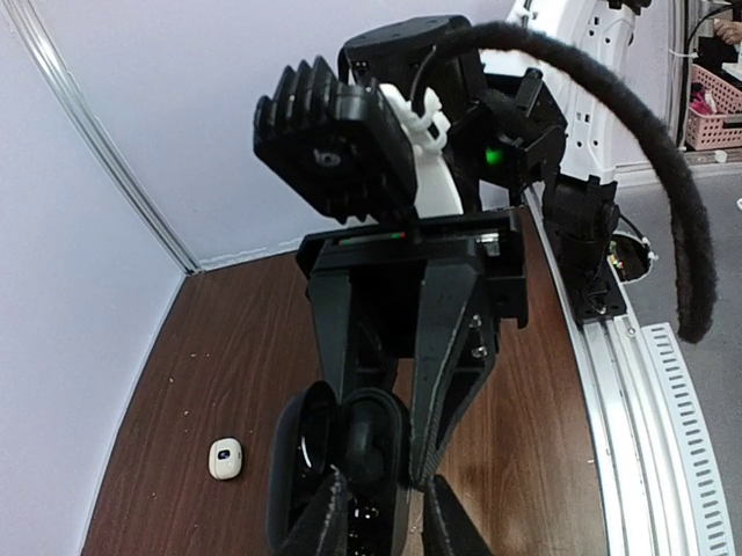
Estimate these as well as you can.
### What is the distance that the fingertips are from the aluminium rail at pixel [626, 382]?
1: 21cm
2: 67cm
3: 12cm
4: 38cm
4: 38cm

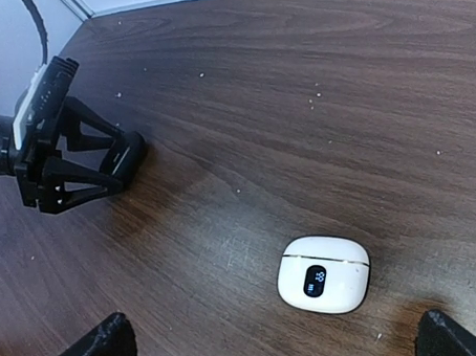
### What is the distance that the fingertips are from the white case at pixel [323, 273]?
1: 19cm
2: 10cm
2: 10cm

